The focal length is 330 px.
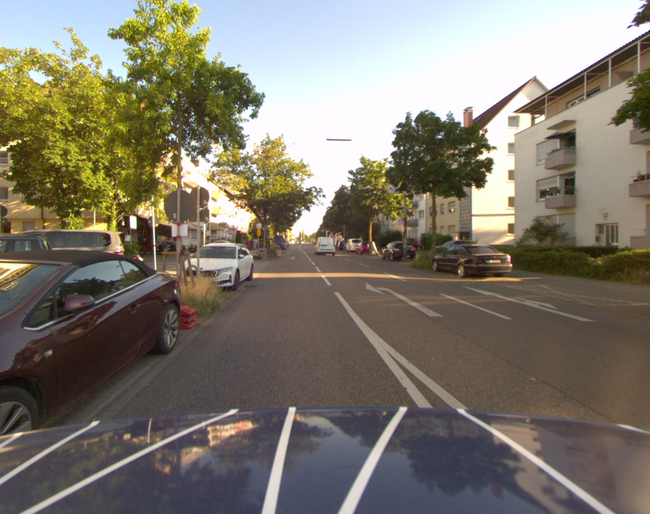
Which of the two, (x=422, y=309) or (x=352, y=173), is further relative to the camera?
(x=352, y=173)

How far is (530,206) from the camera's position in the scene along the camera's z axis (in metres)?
27.8

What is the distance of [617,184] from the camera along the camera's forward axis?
20.7 meters

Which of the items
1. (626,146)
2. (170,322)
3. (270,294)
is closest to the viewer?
(170,322)

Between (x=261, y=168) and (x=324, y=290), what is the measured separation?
27647 millimetres

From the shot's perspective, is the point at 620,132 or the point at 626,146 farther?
the point at 626,146

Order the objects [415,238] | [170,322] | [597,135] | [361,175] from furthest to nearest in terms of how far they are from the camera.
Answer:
[415,238], [361,175], [597,135], [170,322]

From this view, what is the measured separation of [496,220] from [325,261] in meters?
20.9

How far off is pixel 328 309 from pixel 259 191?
2253 centimetres

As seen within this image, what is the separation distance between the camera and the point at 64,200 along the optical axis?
13.6 metres

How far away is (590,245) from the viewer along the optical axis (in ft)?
74.2

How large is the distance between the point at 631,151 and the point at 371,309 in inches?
827

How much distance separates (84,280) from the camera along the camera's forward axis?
2.92 metres

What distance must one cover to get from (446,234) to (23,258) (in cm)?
3991

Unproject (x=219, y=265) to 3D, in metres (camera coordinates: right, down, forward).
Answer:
(-3.33, 0.25, 9.81)

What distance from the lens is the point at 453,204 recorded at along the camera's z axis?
3976 centimetres

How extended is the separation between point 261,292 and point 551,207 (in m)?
23.0

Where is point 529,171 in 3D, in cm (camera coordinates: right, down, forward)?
(1607, -688, 2778)

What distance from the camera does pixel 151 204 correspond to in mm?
8189

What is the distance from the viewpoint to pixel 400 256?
81.0 ft

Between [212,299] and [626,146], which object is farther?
[626,146]

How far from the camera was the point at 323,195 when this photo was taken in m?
29.4

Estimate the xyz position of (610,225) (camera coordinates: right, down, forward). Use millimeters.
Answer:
(16838, -1924, 21488)
